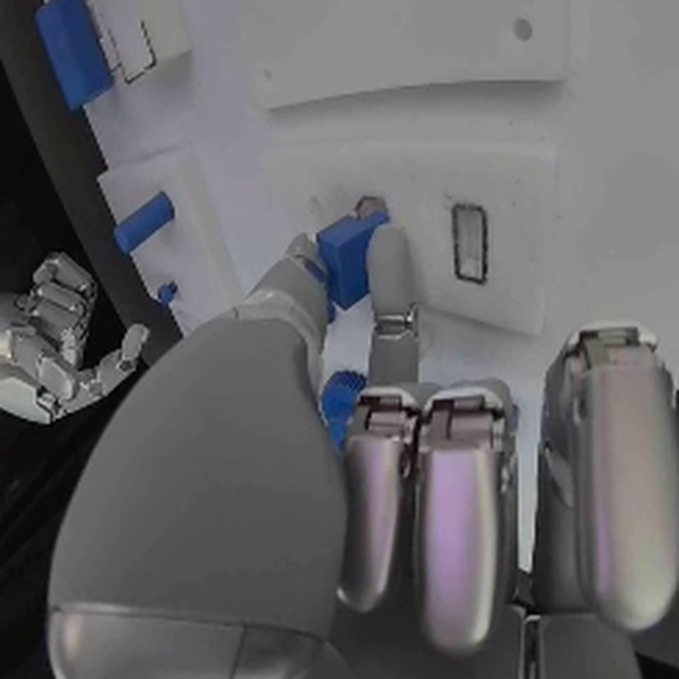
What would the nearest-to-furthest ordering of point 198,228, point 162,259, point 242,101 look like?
point 242,101 → point 198,228 → point 162,259

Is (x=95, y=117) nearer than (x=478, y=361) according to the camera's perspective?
No

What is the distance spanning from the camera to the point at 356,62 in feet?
0.36

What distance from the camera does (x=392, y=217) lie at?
0.450 ft

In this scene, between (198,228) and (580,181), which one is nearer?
(580,181)

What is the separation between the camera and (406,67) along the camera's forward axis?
0.339 ft

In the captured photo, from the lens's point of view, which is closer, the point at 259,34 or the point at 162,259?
the point at 259,34

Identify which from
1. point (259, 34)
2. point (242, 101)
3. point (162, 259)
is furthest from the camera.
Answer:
point (162, 259)

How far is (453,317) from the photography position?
150mm

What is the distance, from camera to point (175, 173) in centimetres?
17.4

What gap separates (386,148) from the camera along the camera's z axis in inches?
4.88

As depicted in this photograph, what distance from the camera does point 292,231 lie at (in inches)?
6.63

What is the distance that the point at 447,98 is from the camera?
10.8 centimetres

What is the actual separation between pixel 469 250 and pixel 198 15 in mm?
135

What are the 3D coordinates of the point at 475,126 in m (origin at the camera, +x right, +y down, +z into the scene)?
(0.043, -0.053, 0.108)

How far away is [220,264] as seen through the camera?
0.20m

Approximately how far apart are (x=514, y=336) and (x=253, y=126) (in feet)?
0.42

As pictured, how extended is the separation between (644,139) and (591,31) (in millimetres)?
28

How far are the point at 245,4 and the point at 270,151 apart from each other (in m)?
0.05

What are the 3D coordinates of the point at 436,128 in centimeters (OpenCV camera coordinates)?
(3.2, -5.5, 11.5)

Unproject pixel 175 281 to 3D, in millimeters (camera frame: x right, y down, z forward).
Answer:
(-103, -30, 225)

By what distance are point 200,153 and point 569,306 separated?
172 millimetres

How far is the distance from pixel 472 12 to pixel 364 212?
0.230ft
